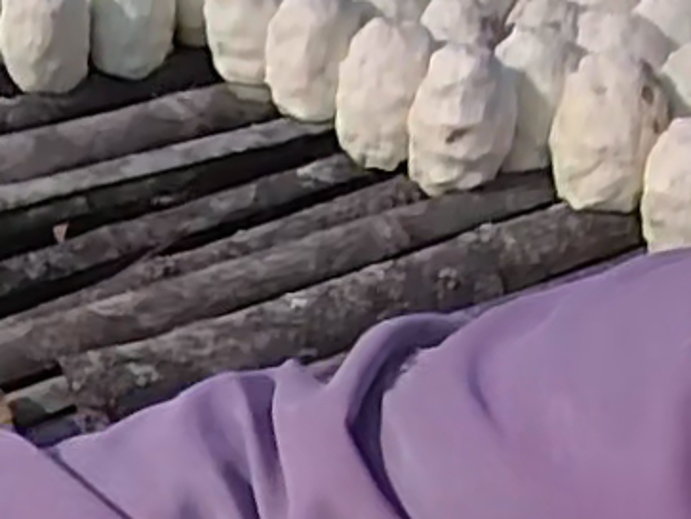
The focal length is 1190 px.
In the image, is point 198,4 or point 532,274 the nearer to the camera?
point 532,274

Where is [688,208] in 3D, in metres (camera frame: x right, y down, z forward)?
(0.231, -0.035, 0.827)

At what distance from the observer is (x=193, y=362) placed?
0.737 m

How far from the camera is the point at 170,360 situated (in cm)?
73.2

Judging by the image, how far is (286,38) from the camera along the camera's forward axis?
0.936 meters

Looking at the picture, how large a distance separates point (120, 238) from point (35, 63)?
0.623 ft

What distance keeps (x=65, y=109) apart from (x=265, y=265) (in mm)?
272

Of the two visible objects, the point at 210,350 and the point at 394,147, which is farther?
the point at 394,147

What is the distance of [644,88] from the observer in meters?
0.849

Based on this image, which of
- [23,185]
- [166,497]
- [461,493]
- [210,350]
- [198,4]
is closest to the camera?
[461,493]

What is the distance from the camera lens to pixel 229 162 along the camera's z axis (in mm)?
908

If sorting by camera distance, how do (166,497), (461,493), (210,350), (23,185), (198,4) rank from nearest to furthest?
(461,493) < (166,497) < (210,350) < (23,185) < (198,4)

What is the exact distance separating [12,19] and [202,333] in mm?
352

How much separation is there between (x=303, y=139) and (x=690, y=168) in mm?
293

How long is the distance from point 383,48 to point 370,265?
194mm

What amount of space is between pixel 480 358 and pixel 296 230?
54.4 centimetres

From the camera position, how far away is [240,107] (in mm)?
973

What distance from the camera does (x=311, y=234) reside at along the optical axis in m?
0.843

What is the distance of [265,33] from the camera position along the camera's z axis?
38.94 inches

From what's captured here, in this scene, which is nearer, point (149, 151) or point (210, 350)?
point (210, 350)

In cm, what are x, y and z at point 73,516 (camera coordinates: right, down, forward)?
(-8.1, 7.7, 34.8)

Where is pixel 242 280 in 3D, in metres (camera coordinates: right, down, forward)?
(-0.069, 0.014, 0.799)

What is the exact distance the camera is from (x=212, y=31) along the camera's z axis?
979 millimetres
